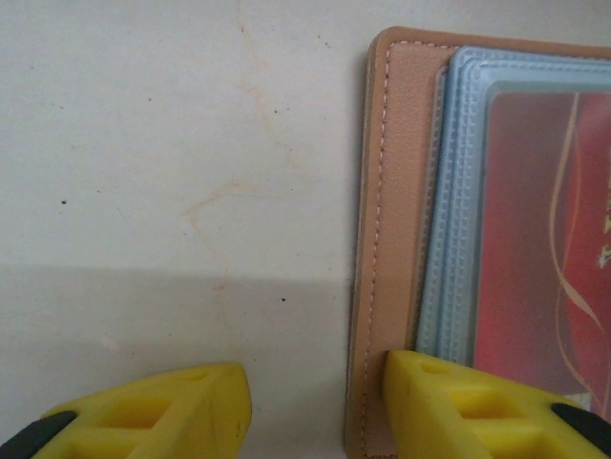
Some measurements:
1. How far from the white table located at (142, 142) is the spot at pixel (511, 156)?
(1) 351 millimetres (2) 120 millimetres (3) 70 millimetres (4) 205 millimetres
(3)
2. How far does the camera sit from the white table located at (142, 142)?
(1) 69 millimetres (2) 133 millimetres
(1)
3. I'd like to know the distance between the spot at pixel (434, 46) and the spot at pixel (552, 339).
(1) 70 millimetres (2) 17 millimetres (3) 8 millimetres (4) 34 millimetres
(1)
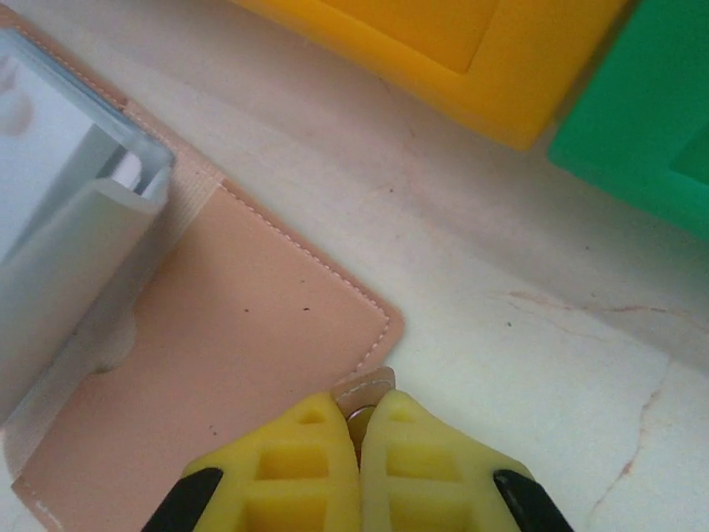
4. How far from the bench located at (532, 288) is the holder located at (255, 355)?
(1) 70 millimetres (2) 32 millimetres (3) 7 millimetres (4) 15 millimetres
(1)
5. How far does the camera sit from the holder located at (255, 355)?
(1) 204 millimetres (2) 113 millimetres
(2)
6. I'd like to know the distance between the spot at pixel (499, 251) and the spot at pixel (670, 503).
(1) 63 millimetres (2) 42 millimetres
(1)
